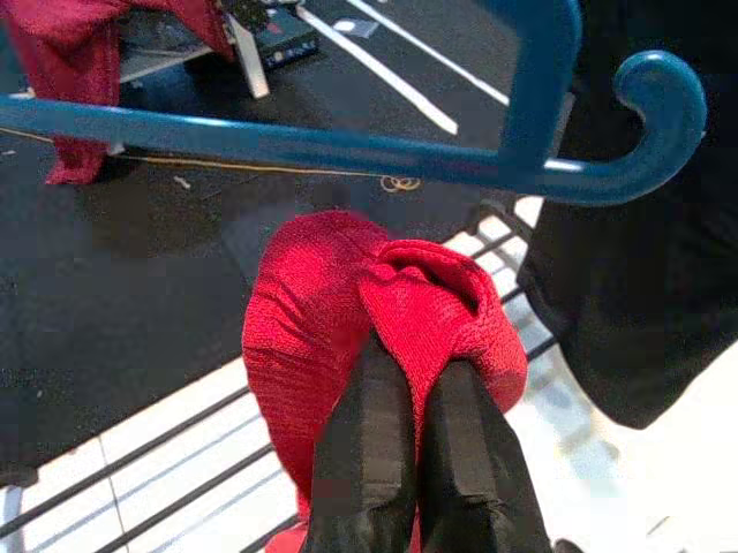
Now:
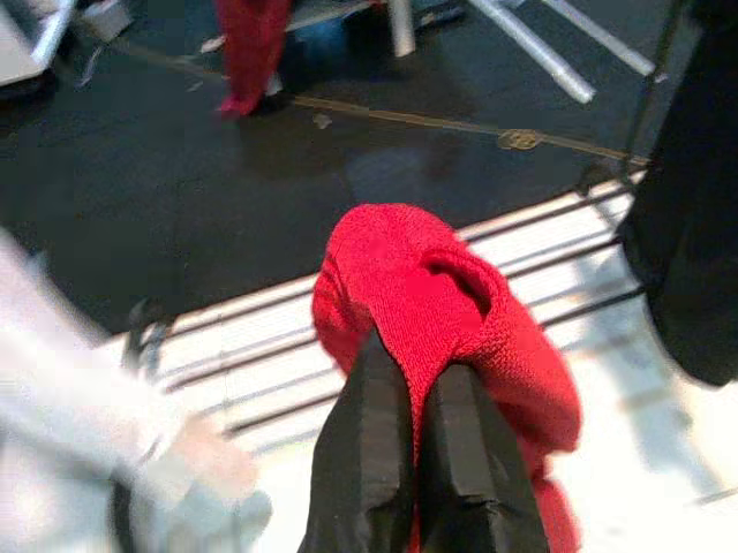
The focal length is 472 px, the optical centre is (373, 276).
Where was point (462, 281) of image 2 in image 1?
on the gripper
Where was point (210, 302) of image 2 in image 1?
[82, 438]
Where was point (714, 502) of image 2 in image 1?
[660, 532]
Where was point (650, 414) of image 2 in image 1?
[582, 452]
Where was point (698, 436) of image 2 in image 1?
[626, 468]
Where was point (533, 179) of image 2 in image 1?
[423, 222]
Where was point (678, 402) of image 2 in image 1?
[604, 439]
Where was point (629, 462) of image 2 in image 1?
[580, 512]
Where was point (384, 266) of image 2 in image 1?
moved
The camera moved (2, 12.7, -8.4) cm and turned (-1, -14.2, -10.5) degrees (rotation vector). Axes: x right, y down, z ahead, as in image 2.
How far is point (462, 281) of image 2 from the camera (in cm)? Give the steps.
Match in image 1: it moves with the camera, so can't triangulate
Estimated depth ≈ 9.8 cm
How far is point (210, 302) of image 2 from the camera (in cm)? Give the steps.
Match in image 1: (82, 438)
Lens distortion: small
Without the rotation = (82, 438) rotated by (1, 14.2, 10.5) degrees = (205, 372)
Disparity in y = 372 - 302 = 70 px
Pixels from centre = 372 - 276 = 96 px
Depth = (focal length · move down - pixels from centre · move ahead) / disparity = (472 · 12.7 - 96 · (-8.4)) / 70 = (5994.4 - (-806.4)) / 70 = 6800.8 / 70 = 97.2 cm
